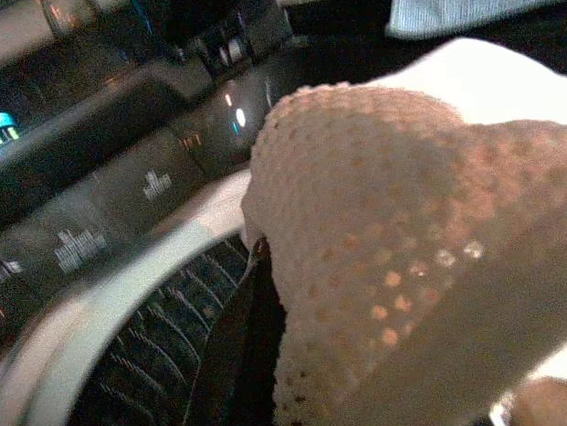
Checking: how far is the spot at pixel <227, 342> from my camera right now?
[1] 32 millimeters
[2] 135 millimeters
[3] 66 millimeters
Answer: [3] 66 millimeters
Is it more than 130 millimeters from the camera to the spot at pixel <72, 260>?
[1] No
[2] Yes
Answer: [2] Yes
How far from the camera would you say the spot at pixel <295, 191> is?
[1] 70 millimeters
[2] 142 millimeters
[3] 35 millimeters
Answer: [1] 70 millimeters
